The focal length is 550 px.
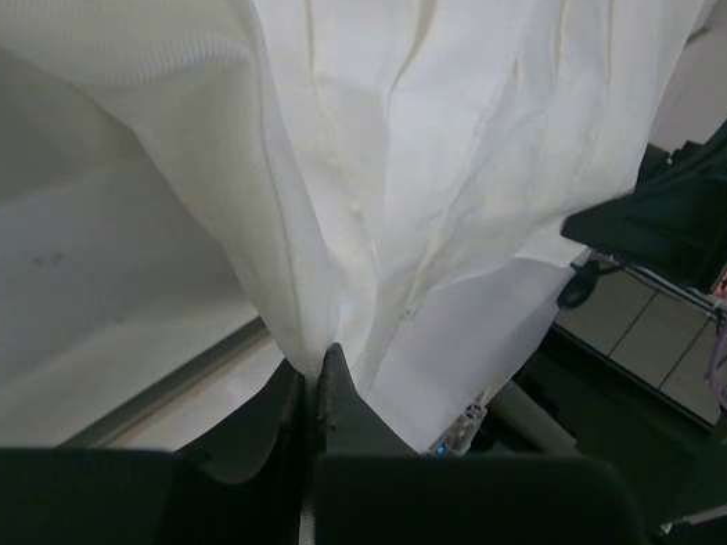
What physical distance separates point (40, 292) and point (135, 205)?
0.124ft

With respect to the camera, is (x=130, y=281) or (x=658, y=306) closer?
(x=130, y=281)

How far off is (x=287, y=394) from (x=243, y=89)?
0.076m

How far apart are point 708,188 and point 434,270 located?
0.168 meters

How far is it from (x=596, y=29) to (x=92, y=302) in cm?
29.5

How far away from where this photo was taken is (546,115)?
0.301 meters

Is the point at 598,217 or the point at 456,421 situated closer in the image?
the point at 598,217

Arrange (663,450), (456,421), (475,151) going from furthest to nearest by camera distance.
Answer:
1. (663,450)
2. (456,421)
3. (475,151)

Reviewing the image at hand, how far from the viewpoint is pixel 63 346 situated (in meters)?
0.172

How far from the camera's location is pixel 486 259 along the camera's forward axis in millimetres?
323

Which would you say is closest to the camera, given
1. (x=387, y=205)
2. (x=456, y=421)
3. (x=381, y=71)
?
(x=381, y=71)

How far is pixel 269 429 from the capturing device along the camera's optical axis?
0.085 meters

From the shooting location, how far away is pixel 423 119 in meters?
0.237

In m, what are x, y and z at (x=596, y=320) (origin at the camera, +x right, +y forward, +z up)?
(1.411, 3.353, -0.291)

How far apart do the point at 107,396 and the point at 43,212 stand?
0.288ft

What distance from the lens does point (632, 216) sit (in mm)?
332

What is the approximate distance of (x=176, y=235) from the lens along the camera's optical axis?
185 millimetres

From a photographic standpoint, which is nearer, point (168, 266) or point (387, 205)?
point (168, 266)

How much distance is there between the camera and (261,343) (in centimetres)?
25.2

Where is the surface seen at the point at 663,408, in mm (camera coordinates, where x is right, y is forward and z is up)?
(1672, 3064, -760)

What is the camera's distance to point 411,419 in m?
0.598

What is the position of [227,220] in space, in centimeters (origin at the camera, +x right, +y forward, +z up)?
(-3.5, 13.9, 1.3)
